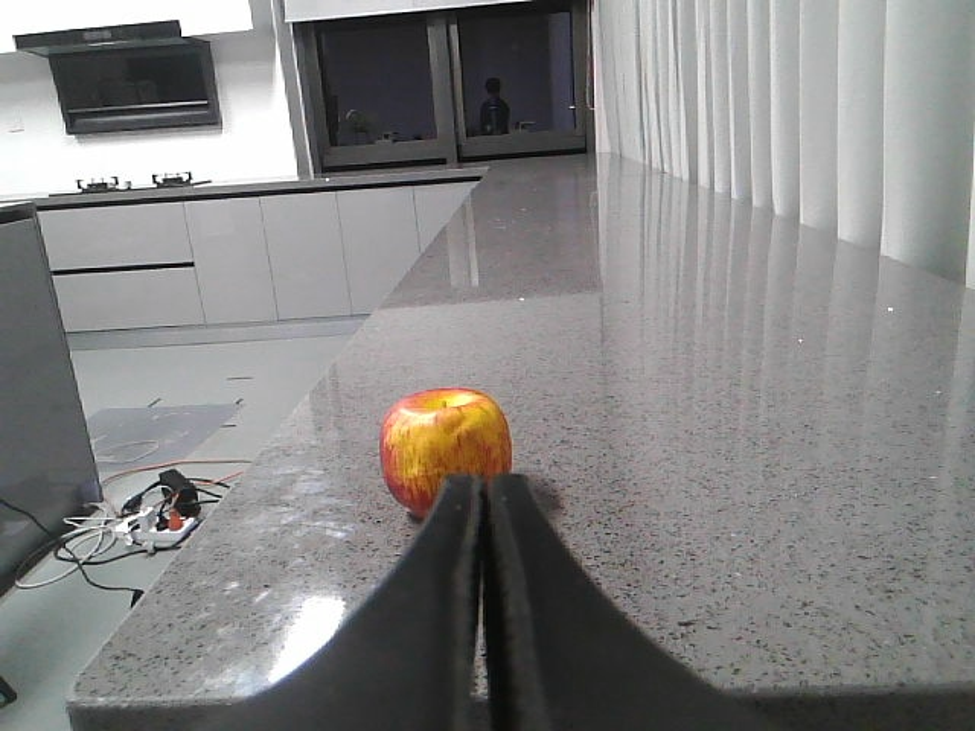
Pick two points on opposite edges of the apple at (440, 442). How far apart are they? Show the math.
True span: about 7.2 cm
Opposite edges: (382, 474), (502, 410)
Apparent span = sqrt((502 - 382)^2 + (474 - 410)^2) = 136 px
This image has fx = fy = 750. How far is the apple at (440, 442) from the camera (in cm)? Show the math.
Depth = focal length * true span / apparent span = 750 * 7.2 / 136 = 39.7 cm
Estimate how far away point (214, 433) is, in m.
2.89
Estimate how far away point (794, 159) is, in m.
1.34
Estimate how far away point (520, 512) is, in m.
0.10
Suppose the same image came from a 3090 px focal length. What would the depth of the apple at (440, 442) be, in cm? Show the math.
Depth = focal length * true span / apparent span = 3090 * 7.2 / 136 = 163.6 cm
